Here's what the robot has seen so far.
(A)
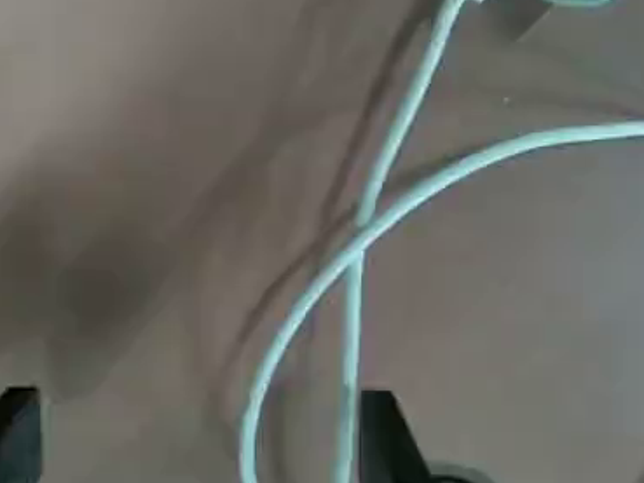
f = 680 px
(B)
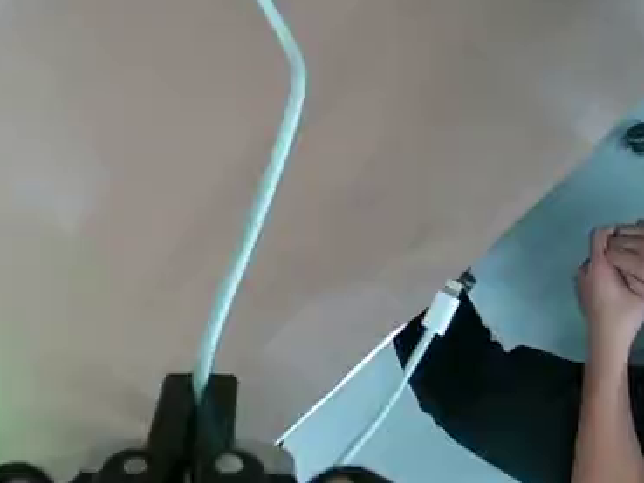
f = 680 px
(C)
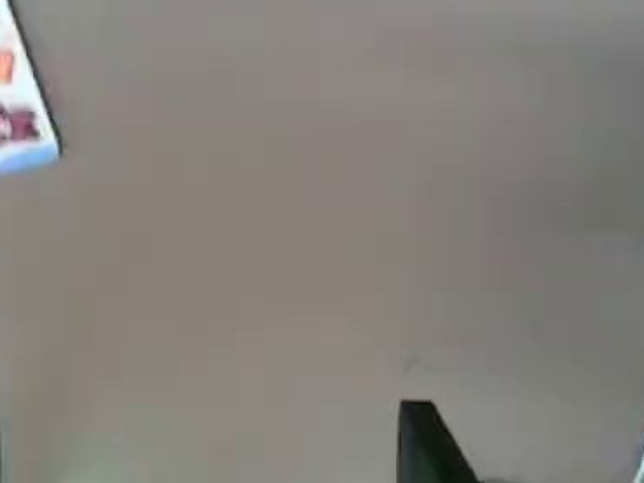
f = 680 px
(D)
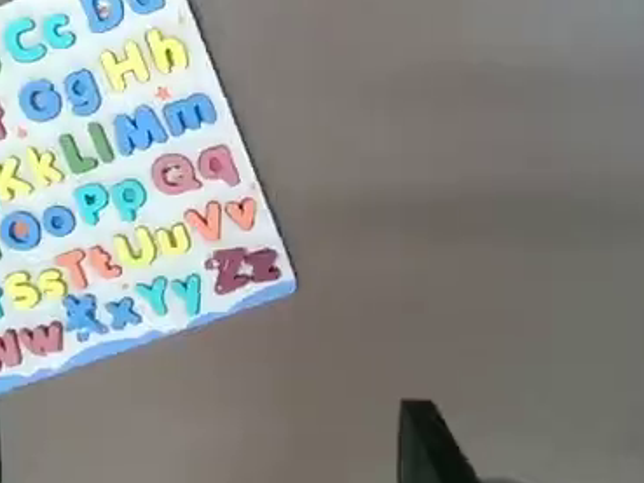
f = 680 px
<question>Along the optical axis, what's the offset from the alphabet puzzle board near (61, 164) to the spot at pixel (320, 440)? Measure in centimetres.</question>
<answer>9.2 cm more distance.</answer>
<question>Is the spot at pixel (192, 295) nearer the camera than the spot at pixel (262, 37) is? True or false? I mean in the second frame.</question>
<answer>false</answer>
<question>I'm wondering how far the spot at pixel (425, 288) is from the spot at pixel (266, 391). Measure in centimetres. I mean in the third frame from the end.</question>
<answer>Around 14.8 cm, point to point.</answer>
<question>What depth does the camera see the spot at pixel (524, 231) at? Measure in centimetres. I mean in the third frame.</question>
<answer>The camera is 55.3 cm from the spot at pixel (524, 231).</answer>
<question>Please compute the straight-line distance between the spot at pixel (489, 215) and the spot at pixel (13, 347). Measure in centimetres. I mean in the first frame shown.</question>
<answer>Approximately 12.2 cm.</answer>
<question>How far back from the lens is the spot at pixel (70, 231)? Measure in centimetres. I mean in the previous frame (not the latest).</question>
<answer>Depth: 53.1 cm.</answer>
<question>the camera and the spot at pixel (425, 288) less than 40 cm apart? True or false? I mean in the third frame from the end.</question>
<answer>false</answer>
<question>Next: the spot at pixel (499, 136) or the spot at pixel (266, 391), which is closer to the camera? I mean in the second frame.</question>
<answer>The spot at pixel (499, 136) is nearer the lens.</answer>
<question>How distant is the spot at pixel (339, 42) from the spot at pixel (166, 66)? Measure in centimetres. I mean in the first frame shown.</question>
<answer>I get 3.9 cm.</answer>
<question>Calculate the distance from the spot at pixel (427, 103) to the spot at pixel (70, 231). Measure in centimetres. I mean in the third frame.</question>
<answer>Around 29.6 cm, point to point.</answer>
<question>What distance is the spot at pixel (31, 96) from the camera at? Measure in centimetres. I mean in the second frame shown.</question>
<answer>38.9 cm.</answer>
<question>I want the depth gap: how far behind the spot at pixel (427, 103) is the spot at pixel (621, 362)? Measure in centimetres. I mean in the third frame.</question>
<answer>by 10.3 cm</answer>
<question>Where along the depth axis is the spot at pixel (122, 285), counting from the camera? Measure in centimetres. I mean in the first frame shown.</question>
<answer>Estimated at 15.6 cm.</answer>
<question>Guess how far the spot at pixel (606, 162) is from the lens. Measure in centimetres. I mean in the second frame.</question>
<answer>About 129.9 cm.</answer>
